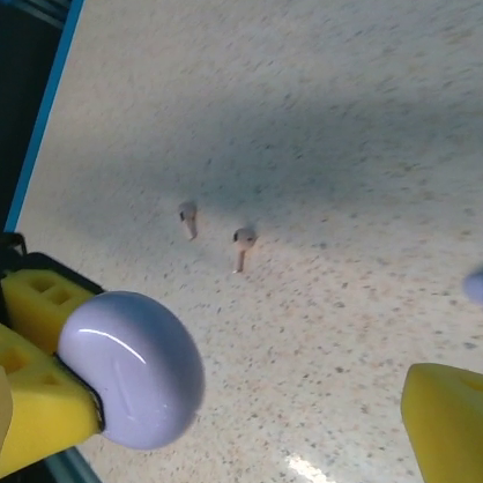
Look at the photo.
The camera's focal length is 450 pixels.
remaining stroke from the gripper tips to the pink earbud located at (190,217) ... 27.1 centimeters
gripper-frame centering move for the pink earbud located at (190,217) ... 0.9 centimeters to the left and 9.4 centimeters down
